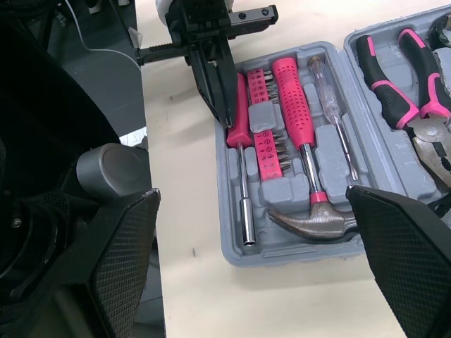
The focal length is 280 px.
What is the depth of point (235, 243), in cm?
20.0
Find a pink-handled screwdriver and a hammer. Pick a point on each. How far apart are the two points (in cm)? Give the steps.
Pink-handled screwdriver: pixel (238, 139), depth ≈ 23.1 cm
Hammer: pixel (326, 223), depth ≈ 18.6 cm
Difference in the image plane ≈ 8.5 cm
Depth difference = 23.1 − 18.6 = 4.5 cm
Straight-line distance = √(difference in the image plane² + depth difference²) = √(8.5² + 4.5²) = 9.6 cm
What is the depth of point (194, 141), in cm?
27.9
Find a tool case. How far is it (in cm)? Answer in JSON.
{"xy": [384, 156], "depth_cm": 19.2}
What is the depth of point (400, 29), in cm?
24.2
